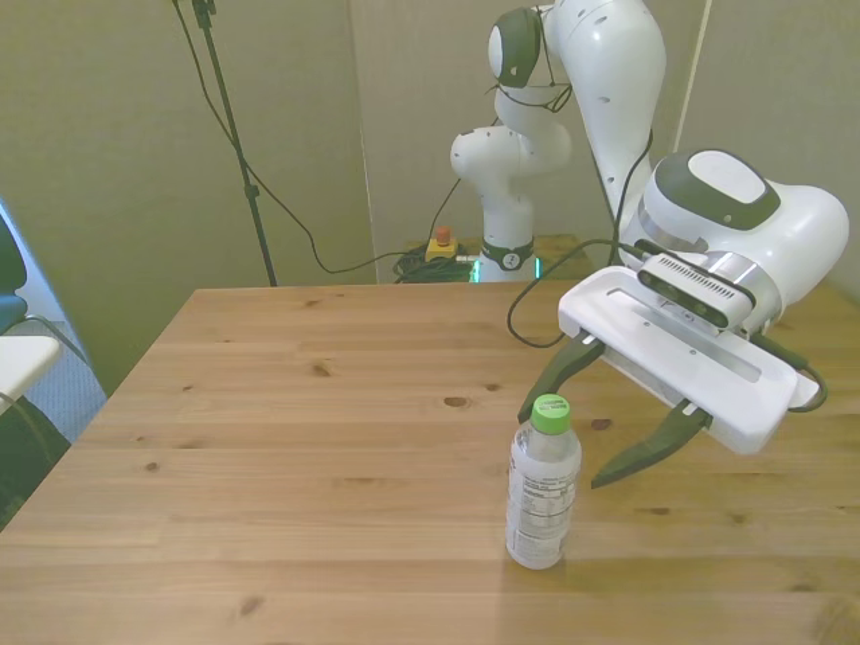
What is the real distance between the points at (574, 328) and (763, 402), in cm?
16.0
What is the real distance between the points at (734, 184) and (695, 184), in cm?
3.3
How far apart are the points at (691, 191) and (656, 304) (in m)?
0.106
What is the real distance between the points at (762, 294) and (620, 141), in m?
0.289
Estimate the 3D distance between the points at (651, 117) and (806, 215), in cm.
23.3
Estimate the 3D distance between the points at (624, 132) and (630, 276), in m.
0.243
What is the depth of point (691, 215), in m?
0.474
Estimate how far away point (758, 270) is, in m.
0.434
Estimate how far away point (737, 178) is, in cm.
46.7
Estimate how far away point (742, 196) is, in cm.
45.9
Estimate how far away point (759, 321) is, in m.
0.430
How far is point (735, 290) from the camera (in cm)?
42.7
